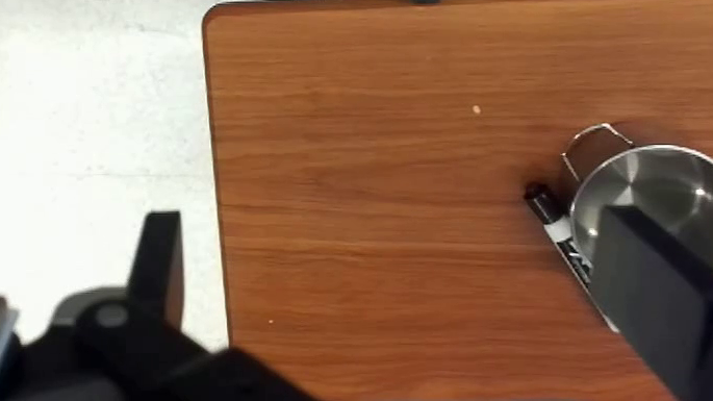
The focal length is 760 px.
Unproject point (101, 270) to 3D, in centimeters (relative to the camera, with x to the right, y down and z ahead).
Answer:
(-55.4, 15.3, 162.2)

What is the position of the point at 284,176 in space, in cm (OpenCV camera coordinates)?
(-5.5, -1.8, 58.3)

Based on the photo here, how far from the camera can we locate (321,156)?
0.574m

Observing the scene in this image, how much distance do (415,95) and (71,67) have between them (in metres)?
1.113

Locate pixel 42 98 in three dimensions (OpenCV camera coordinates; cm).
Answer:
(-64.3, -20.8, 149.2)

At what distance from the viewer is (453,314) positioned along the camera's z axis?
23.91 inches

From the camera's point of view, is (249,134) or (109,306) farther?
(249,134)

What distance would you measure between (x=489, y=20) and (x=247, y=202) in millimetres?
225

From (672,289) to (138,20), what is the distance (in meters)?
1.406

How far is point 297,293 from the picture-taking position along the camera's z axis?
2.023 ft

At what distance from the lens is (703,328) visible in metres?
0.130

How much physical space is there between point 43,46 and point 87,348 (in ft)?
4.925

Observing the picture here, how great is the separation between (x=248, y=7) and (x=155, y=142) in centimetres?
100.9

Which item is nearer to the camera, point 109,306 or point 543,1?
point 109,306

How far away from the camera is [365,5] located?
0.535 m

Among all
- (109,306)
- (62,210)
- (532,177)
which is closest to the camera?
(109,306)

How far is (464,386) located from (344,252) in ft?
0.477

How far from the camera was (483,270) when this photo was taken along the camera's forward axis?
0.592 metres

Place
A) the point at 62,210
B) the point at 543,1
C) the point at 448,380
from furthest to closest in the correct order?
the point at 62,210
the point at 448,380
the point at 543,1

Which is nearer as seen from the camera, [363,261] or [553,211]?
[553,211]

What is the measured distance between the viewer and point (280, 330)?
63.0 centimetres

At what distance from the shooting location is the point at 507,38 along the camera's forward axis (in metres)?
0.531

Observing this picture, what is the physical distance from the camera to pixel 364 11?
534mm
